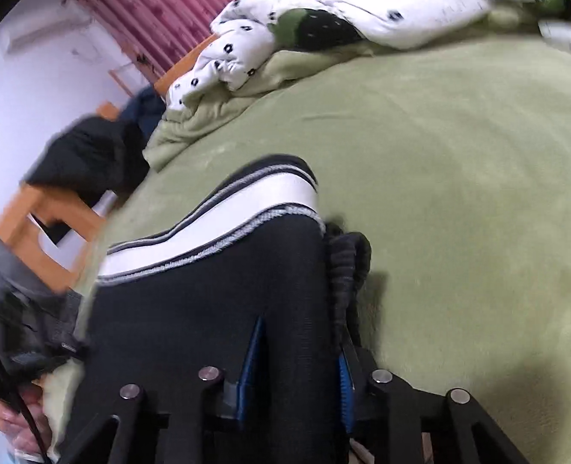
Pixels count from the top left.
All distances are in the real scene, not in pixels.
1. Give me the direct distance from point (353, 158) to point (208, 163). Reply in plain English.
The straight-line distance between point (353, 158) and point (208, 163) is 33.1 cm.
2. Tell me which of point (353, 158) and point (208, 163) is more distant from the lens. Reply in plain English.
Looking at point (353, 158) and point (208, 163), the one further back is point (208, 163).
3. Are the camera and point (453, 281) more than 6 cm apart? Return a boolean.
True
4. Compute the depth of point (499, 310) in camera coordinates. Reply in plain English.
From the lens, point (499, 310) is about 9.4 cm away.
